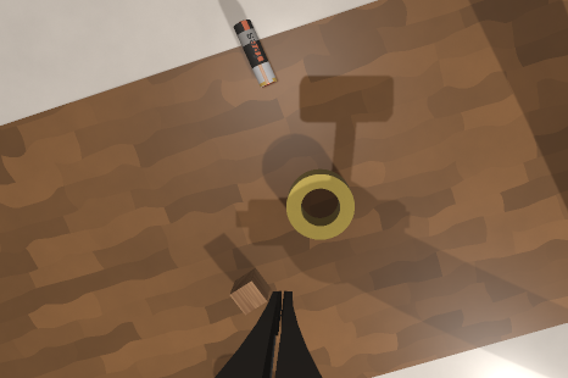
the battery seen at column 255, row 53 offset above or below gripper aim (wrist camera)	up 11.3 cm
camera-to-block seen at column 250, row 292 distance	30.2 cm
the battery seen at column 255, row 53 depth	27.4 cm
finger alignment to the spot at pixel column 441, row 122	right 12.2 cm, up 5.8 cm
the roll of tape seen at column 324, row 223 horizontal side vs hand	right
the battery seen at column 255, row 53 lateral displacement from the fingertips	left 2.9 cm
